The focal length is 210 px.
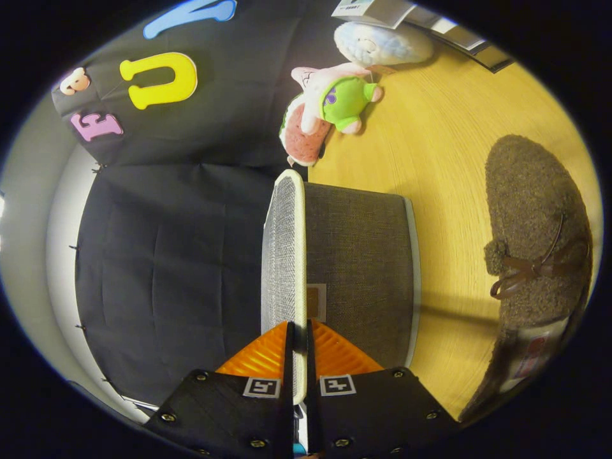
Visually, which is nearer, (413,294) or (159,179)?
(413,294)

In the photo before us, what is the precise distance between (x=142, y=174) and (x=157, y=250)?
0.519 metres

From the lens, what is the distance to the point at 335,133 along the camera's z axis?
1.629 feet

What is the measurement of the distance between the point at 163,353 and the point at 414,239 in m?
1.168

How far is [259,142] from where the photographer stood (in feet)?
2.643

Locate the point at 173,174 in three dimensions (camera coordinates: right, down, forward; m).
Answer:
(-0.701, -0.341, 0.917)

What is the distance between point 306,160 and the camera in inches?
24.35

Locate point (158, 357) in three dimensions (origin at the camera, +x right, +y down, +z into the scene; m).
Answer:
(-0.744, 0.728, 0.653)

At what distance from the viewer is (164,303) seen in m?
0.755

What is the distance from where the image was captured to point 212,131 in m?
0.710

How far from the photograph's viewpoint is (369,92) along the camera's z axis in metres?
0.282

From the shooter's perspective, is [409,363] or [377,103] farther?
[377,103]

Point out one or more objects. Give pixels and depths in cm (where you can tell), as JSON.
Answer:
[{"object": "pink plush toy", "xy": [327, 104], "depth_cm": 31.1}, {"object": "storage box", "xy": [360, 268], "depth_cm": 19.0}, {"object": "pale blue-white plush", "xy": [382, 43]}, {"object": "wooden tabletop", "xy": [436, 159], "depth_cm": 20.4}]

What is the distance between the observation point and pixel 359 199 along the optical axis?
21.1cm

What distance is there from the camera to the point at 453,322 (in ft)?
0.519

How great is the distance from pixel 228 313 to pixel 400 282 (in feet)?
2.795

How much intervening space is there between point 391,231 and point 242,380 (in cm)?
20.9

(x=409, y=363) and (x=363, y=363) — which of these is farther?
(x=409, y=363)
